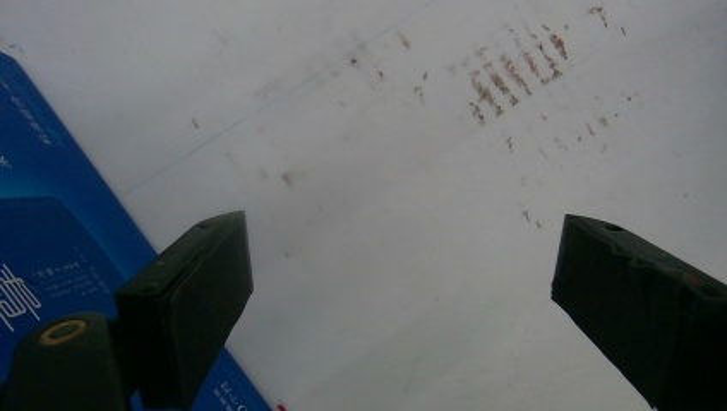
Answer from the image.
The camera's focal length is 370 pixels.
Pixel <81, 129> is at a depth of 196 mm.
Measured from the camera, the farther of pixel <669, 273> and pixel <463, 132> is pixel <463, 132>.
Going straight from pixel <81, 129> to pixel <463, 132> covers 210 mm.
Between pixel <136, 206> and pixel <180, 52>, the distance is 87 mm.
Of the pair pixel <67, 322> and pixel <136, 206>, the one farther out is pixel <136, 206>.
Measured from the camera, pixel <180, 52> is 200 mm away.
